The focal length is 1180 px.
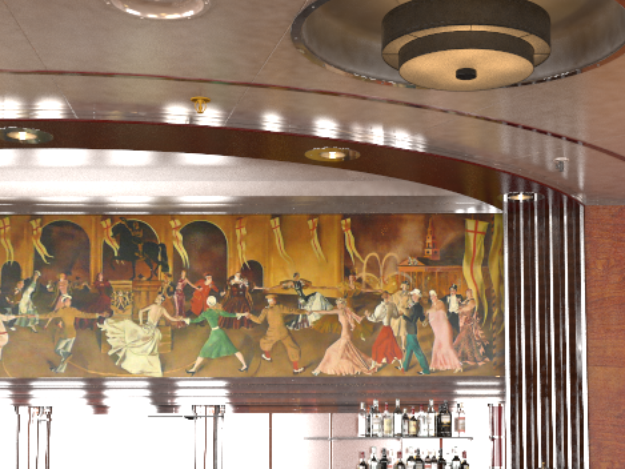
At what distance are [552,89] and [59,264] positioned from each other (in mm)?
4812

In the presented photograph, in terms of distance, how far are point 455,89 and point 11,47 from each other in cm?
217

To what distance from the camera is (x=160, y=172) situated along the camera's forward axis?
9446 mm

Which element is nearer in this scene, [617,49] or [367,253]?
[617,49]

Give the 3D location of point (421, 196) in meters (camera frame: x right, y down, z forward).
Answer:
(0.89, -0.31, 9.58)

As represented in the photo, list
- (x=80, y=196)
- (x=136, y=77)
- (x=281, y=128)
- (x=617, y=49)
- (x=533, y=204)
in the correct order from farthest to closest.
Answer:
(x=80, y=196) → (x=533, y=204) → (x=281, y=128) → (x=136, y=77) → (x=617, y=49)

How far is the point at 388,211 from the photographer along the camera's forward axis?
9.58 m

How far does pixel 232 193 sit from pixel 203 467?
7.24 ft

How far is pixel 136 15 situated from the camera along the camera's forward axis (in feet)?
17.9

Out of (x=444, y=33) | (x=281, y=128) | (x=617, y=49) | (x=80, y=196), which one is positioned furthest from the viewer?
(x=80, y=196)

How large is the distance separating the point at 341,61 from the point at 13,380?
186 inches

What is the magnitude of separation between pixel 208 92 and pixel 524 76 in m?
1.84

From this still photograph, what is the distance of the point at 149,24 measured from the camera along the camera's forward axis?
5.60m

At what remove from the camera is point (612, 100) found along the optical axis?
6.64m

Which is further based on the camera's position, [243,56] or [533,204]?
[533,204]

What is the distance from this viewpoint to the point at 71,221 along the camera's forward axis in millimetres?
9816

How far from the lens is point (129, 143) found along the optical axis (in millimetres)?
7486

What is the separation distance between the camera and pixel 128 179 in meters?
9.69

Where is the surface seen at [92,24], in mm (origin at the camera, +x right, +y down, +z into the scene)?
(-1001, -956, 5617)

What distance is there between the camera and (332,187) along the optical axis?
965cm

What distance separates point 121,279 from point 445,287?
262 cm

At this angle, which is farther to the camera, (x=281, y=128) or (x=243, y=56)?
(x=281, y=128)

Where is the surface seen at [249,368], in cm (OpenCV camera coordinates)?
(-50, 108, 950)
